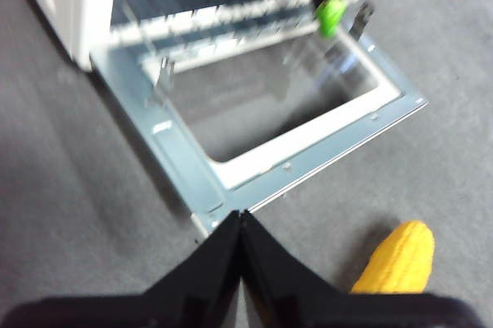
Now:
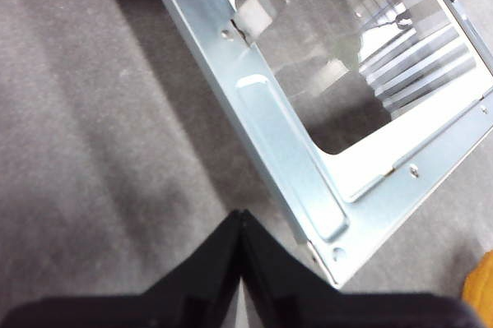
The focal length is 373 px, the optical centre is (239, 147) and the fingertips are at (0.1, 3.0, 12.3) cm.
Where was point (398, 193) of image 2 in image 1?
[271, 182]
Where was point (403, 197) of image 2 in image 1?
[275, 185]
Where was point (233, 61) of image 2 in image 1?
[151, 118]
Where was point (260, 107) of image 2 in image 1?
[167, 141]
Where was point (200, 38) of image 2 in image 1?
[130, 109]
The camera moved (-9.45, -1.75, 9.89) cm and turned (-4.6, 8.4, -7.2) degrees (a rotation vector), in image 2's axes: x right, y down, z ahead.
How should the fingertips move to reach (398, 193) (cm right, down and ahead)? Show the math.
Same point in image 1: (271, 182)
Lens distortion: small
Without the rotation = (271, 182) rotated by (4.6, -8.4, 7.2) degrees = (214, 152)
Disparity in x = 214 - 398 = -184 px
Pixels from centre = 214 - 239 = -25 px
Depth = (focal length · move right - pixels from centre · move ahead) / disparity = (373 · (-9.45) - (-25) · 9.89) / (-184) = (-3524.85 - (-247.25)) / (-184) = -3277.6 / (-184) = 17.8 cm
Right of the camera = (x - centre x) · depth / focal length = (398 - 239) · 17.8 / 373 = 7.6 cm
Down from the camera = (y - centre y) · depth / focal length = (193 - 147) · 17.8 / 373 = 2.2 cm
Offset = (right, down, depth) - fingertips = (7.6, 2.2, 17.8) - (0.1, 3.0, 12.3) = (7.5, -0.8, 5.5) cm
If I closed now, would that point be between the fingertips? no
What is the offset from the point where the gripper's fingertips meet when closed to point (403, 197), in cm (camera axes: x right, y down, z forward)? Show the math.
Same point in image 1: (275, 185)
Lens distortion: small
Without the rotation = (275, 185) rotated by (4.6, -8.4, 7.2) degrees = (217, 156)
Disparity in x = 217 - 403 = -186 px
Pixels from centre = 217 - 239 = -22 px
Depth = (focal length · move right - pixels from centre · move ahead) / disparity = (373 · (-9.45) - (-22) · 9.89) / (-186) = (-3524.85 - (-217.58)) / (-186) = -3307.27 / (-186) = 17.8 cm
Right of the camera = (x - centre x) · depth / focal length = (403 - 239) · 17.8 / 373 = 7.8 cm
Down from the camera = (y - centre y) · depth / focal length = (197 - 147) · 17.8 / 373 = 2.4 cm
Offset = (right, down, depth) - fingertips = (7.8, 2.4, 17.8) - (0.1, 3.0, 12.3) = (7.7, -0.6, 5.5) cm
If I closed now, would that point be between the fingertips? no
